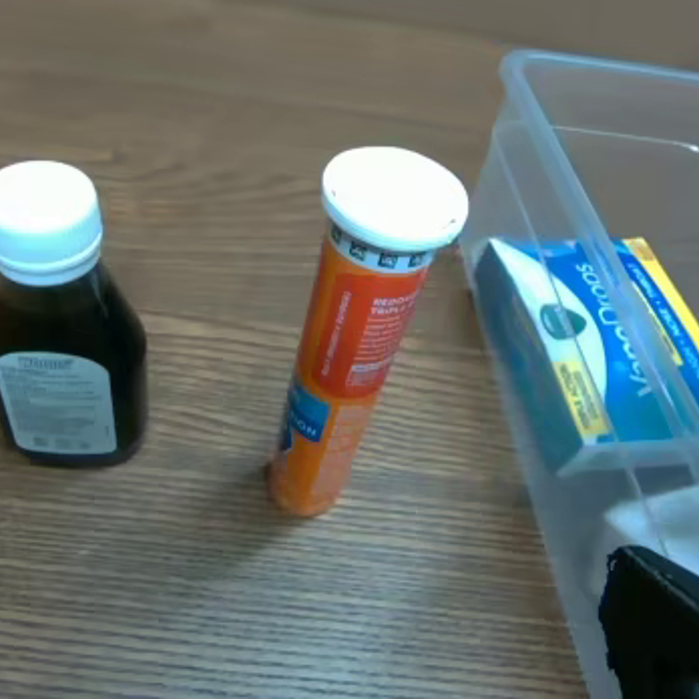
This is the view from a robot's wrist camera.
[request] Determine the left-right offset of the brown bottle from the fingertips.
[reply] 6.4 centimeters left
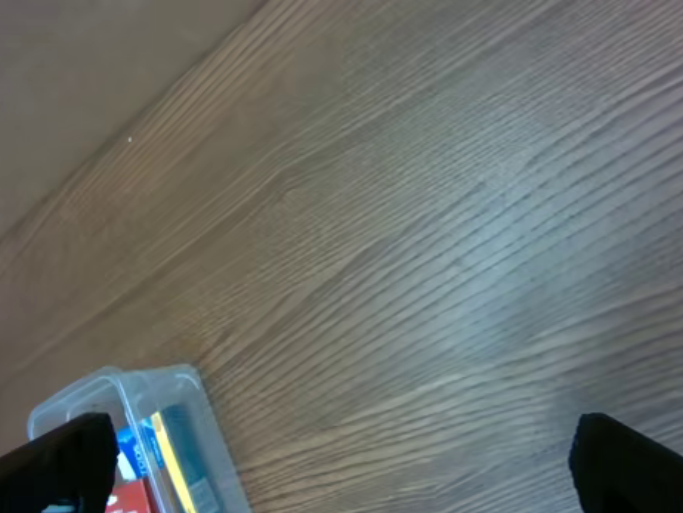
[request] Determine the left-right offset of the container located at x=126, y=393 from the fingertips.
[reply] 17.0 centimeters left
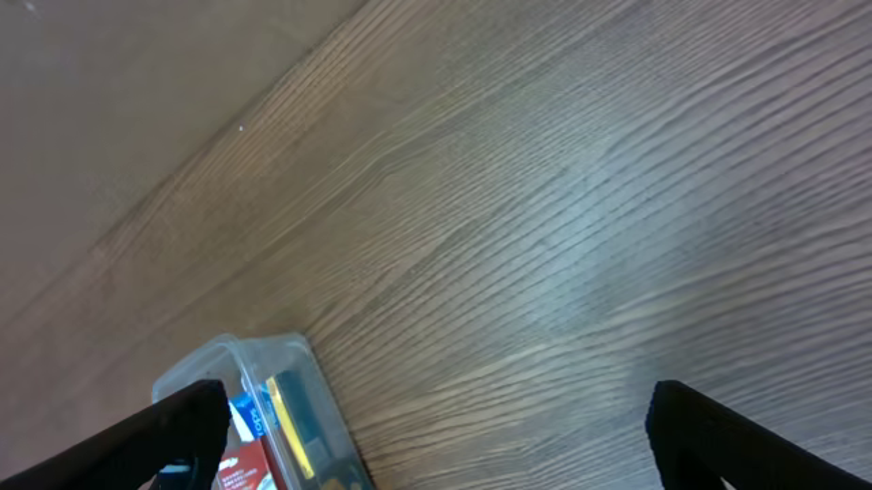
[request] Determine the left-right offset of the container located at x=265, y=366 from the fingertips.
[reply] 16.0 centimeters left
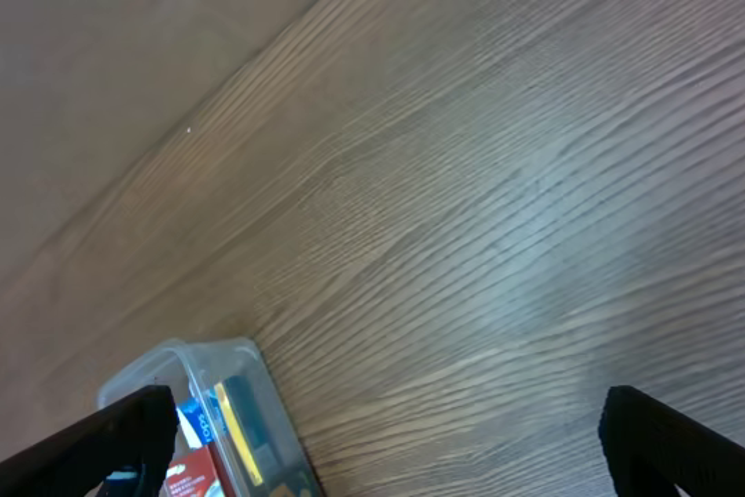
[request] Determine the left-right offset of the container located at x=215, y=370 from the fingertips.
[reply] 15.8 centimeters left
